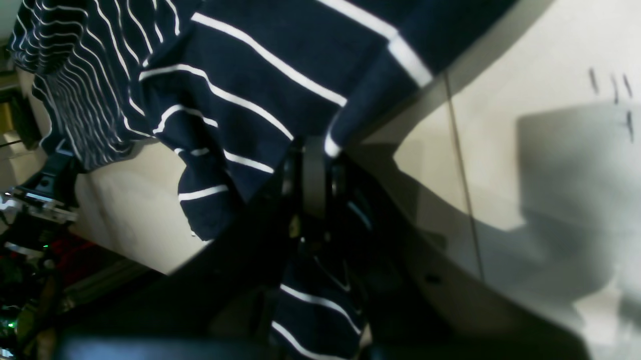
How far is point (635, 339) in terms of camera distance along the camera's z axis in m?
0.075

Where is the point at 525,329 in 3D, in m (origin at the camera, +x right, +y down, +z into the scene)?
(0.035, 0.026, 0.047)

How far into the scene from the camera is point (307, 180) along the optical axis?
94 millimetres

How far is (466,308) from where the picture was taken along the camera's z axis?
1.99 inches

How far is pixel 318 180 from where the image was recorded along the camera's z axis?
9.4cm

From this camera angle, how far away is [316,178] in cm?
9.4

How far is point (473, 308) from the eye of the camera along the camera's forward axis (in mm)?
51

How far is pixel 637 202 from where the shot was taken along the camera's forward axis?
66 mm

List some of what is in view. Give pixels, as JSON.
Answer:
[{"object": "bunched cloth", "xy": [240, 124]}]

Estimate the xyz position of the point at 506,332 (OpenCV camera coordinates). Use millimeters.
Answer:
(32, 26, 46)

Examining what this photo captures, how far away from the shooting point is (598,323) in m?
0.079

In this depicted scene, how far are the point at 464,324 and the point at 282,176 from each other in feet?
0.210
